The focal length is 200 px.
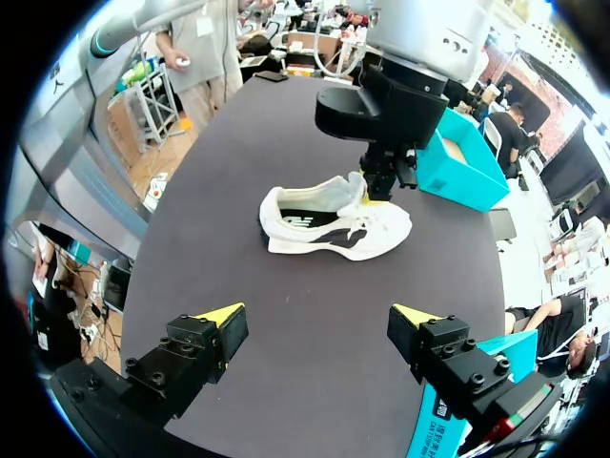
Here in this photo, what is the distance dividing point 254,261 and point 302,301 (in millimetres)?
111

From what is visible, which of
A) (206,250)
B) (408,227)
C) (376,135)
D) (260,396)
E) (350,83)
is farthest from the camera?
(350,83)

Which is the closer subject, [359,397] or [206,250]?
[359,397]

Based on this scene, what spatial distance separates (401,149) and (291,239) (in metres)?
0.212

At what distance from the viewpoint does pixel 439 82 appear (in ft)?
0.349

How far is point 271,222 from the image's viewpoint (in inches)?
11.55

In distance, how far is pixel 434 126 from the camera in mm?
145

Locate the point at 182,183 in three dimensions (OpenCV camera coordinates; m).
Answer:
(-0.328, -0.123, 0.391)

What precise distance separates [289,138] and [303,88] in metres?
0.361

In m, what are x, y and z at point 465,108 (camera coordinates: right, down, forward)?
(3.137, -2.703, 2.774)

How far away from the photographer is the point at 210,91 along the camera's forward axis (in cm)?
77.2

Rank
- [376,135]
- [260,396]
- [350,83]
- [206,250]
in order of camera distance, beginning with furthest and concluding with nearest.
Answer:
[350,83], [206,250], [260,396], [376,135]

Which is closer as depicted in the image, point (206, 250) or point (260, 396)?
point (260, 396)

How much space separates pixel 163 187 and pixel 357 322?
1.090 metres

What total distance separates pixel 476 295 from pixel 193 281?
2.113 ft

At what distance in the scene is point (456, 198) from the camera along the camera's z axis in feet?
1.586

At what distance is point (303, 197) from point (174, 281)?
0.293 m

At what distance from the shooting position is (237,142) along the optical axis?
0.467 m

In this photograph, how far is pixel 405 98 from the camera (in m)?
0.122

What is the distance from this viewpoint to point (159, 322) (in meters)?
0.264

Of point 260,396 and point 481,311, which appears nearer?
point 260,396

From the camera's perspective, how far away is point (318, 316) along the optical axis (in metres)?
0.325

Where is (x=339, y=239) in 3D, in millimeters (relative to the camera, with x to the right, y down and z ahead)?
(35, 7, 337)
